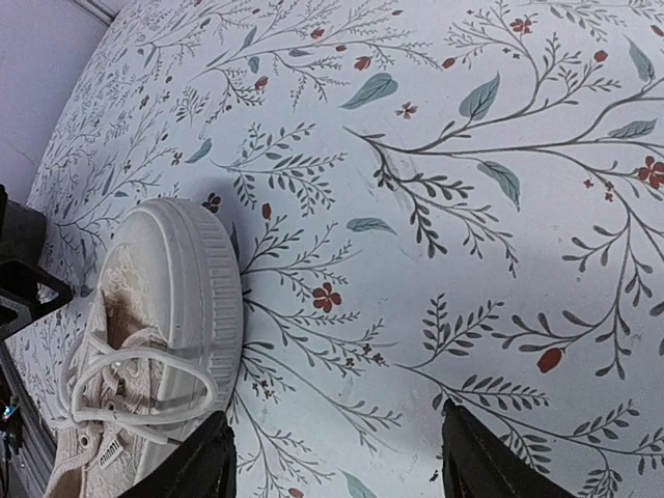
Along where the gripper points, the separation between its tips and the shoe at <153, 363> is 4cm.
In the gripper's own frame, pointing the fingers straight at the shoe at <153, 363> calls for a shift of 8cm left and 2cm down.
